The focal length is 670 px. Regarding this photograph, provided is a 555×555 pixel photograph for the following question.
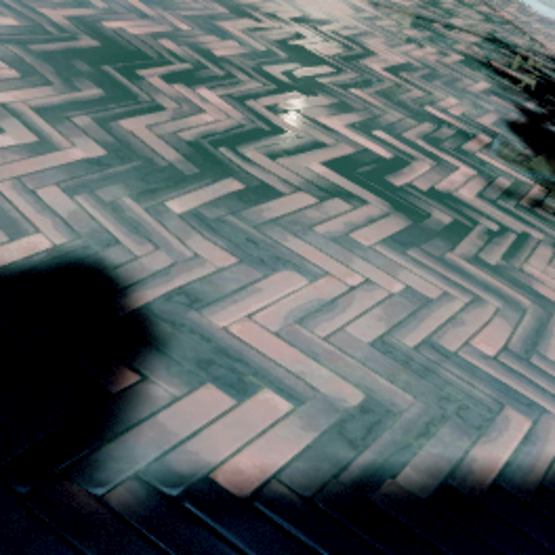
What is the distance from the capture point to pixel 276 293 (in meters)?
1.82

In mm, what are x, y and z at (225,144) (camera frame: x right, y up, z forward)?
(-157, 464, 2535)

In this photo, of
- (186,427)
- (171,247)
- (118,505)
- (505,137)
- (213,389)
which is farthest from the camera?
(505,137)

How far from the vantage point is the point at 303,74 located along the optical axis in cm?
343

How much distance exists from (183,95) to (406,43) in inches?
93.1

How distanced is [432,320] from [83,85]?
61.2 inches

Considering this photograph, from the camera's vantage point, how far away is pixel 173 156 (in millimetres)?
2343

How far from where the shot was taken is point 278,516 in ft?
4.03

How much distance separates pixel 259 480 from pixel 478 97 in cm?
333

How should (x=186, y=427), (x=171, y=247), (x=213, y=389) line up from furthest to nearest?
(x=171, y=247)
(x=213, y=389)
(x=186, y=427)

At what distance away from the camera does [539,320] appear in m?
2.02

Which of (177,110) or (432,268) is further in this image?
(177,110)

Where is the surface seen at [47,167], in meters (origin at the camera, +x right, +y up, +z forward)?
(-0.62, 0.30, 2.10)

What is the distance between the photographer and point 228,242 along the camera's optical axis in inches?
78.1

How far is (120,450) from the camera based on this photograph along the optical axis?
129 centimetres

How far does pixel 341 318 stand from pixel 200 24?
7.77 feet

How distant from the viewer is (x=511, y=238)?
2.47m

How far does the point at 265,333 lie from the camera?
167 cm

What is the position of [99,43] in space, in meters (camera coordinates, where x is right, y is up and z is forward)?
(-0.68, 0.94, 3.04)

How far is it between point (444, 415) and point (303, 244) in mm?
736

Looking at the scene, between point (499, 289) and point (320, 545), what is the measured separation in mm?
1226

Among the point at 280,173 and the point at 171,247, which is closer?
the point at 171,247

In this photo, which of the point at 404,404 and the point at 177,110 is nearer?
the point at 404,404
